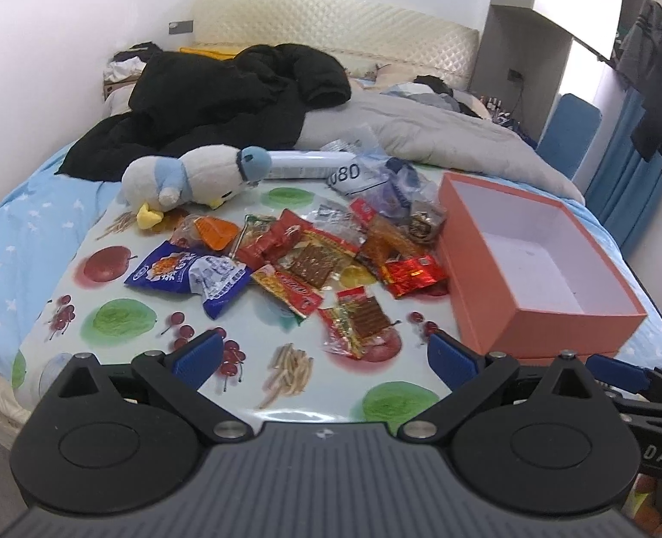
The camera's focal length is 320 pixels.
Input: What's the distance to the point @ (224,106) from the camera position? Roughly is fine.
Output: 26 inches.
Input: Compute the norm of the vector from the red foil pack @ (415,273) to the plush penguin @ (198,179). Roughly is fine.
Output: 15 inches.
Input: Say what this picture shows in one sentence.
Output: A two-jawed gripper with blue pads faces a bed where snack packets, a plush bird and an empty open box sit on a food-print mat.
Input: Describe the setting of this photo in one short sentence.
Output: It is a bedroom, with items laid out on a printed mat on top of a bed.
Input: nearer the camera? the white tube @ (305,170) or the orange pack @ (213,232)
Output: The orange pack.
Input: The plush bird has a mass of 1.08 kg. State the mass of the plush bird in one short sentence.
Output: The plush bird has a mass of 1.08 kg.
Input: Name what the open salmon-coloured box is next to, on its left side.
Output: A pile of packaged snacks
